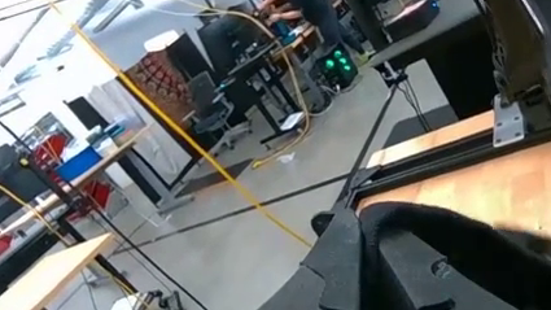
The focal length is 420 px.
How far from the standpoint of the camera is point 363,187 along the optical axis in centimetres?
85.4

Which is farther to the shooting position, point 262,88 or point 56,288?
point 262,88

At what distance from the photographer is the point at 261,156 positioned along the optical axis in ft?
17.050

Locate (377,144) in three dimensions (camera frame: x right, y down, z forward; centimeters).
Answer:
(86.0, -8.7, 342.6)

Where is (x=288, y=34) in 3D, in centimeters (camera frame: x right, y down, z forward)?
(17.3, -144.7, 506.4)

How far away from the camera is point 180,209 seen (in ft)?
17.512

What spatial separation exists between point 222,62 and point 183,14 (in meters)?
0.940

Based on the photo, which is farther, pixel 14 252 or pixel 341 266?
pixel 14 252

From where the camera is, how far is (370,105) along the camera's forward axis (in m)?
4.346

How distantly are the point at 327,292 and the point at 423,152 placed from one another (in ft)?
2.707

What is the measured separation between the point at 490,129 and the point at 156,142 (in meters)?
5.570

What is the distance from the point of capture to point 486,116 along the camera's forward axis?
0.793 m

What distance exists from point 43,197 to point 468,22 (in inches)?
118.30

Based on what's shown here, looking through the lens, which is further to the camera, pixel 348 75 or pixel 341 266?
pixel 348 75

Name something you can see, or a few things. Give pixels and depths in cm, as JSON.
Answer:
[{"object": "person", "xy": [294, 3], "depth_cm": 493.4}]

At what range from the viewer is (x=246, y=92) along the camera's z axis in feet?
17.350

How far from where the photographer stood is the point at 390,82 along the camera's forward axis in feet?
4.039

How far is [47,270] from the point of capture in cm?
215.1
